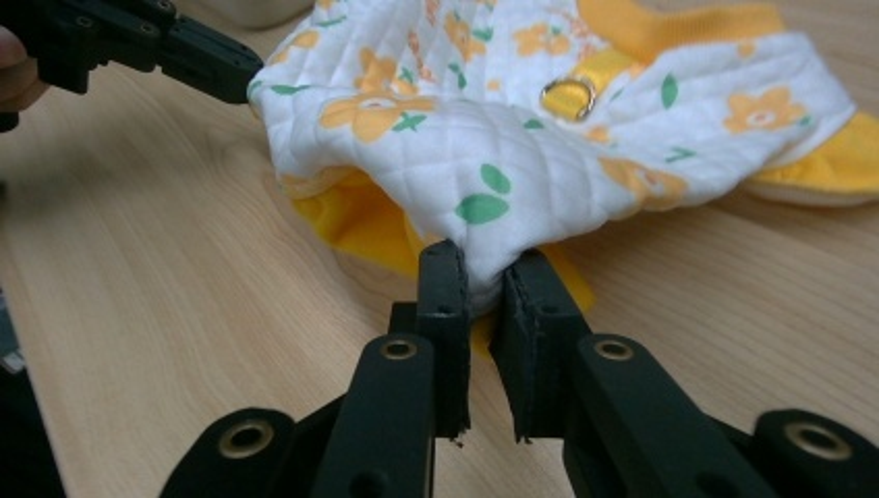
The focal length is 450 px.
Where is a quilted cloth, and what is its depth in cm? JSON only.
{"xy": [664, 152], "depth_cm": 17.0}
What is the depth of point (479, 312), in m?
0.099
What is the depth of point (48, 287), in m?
0.212
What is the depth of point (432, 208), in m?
0.105
